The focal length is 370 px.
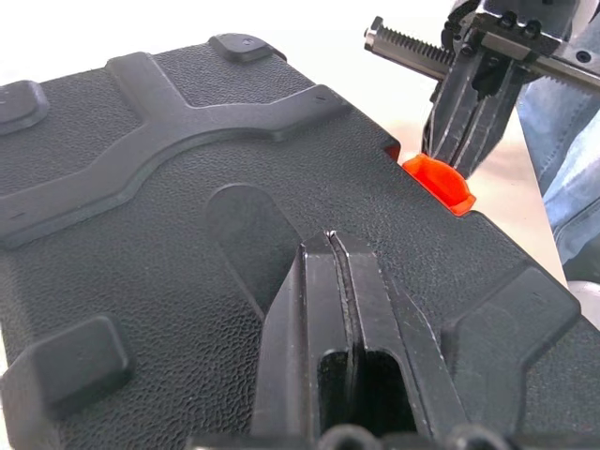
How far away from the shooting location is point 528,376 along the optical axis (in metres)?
0.089

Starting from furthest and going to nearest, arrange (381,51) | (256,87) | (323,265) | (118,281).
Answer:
1. (381,51)
2. (256,87)
3. (118,281)
4. (323,265)

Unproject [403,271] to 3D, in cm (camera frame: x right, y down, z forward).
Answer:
(2.9, 1.2, 10.2)

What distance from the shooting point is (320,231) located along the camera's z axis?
108 mm

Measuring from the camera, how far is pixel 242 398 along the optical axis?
8.0 centimetres

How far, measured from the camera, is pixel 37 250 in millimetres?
99

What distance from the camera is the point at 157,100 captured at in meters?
0.138

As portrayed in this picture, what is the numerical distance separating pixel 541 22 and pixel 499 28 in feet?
0.048

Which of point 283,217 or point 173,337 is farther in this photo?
point 283,217

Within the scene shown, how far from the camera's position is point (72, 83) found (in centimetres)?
14.5

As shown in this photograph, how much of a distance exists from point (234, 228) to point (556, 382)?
0.092m

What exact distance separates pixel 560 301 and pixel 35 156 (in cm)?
16.5

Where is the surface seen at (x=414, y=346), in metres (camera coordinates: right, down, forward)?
(0.019, 0.019, 0.060)

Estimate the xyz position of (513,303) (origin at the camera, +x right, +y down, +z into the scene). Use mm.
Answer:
(57, 20, 99)

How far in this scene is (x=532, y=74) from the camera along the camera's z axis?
153 millimetres

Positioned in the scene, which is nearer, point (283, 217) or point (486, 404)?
point (486, 404)

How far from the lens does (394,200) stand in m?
0.118

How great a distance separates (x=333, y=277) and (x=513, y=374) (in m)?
0.055

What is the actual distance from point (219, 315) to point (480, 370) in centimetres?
6.4

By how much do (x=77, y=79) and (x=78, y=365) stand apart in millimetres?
120

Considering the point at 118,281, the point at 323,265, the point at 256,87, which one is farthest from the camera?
the point at 256,87

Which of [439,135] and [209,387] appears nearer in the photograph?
[209,387]

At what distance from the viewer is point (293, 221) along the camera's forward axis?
109 millimetres
